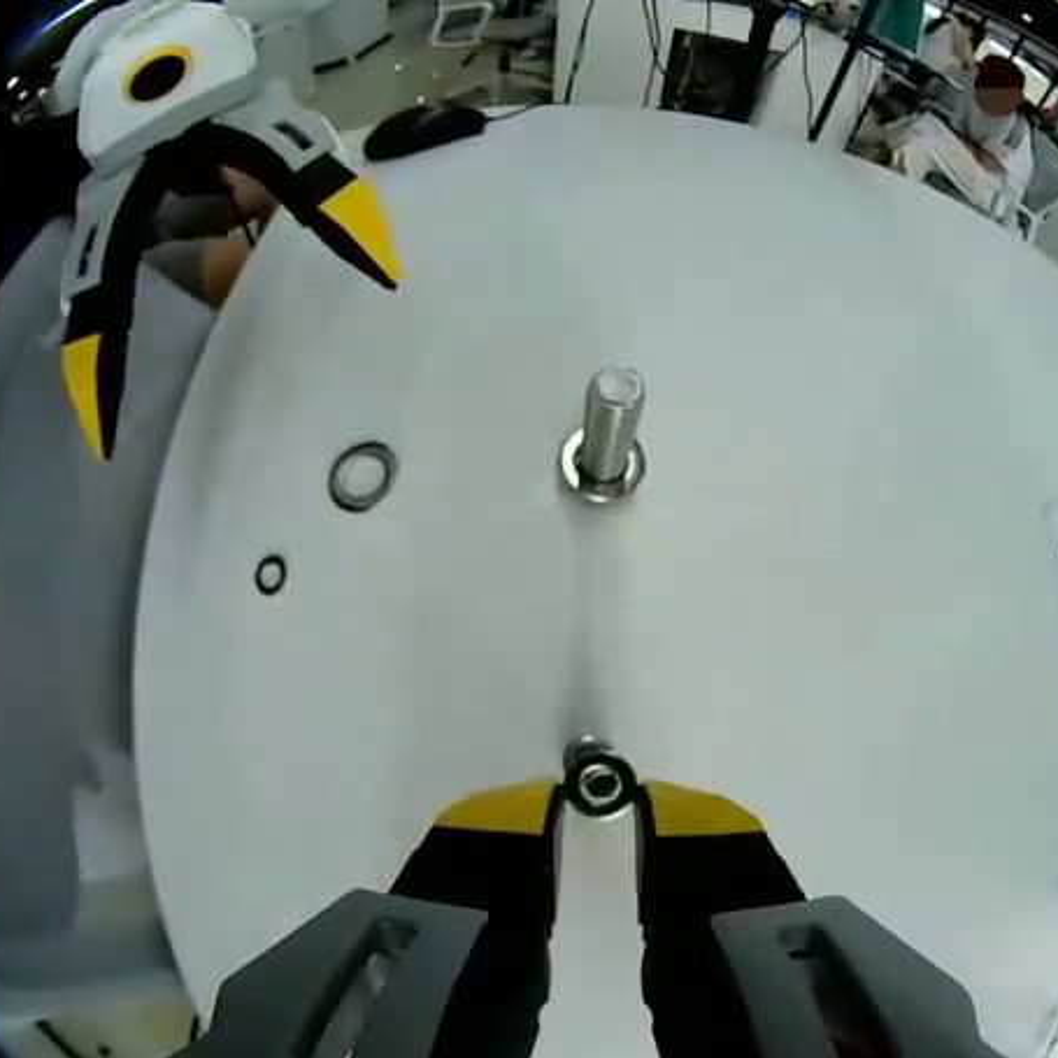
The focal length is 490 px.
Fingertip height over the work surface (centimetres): 6
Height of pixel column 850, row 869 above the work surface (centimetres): 0
